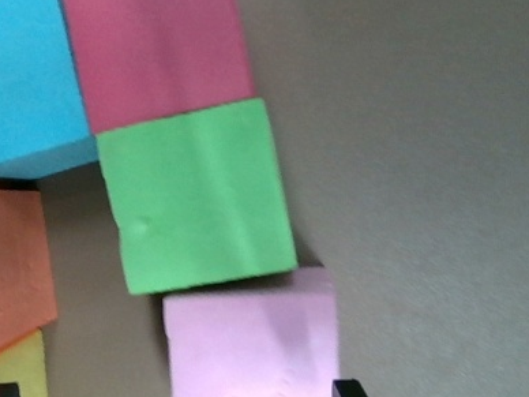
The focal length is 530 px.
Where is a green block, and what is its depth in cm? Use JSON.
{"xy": [192, 179], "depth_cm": 18.2}
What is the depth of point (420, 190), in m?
0.226
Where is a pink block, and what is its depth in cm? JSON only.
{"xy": [254, 349], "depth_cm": 17.8}
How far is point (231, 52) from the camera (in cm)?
18.0
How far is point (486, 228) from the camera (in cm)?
22.3
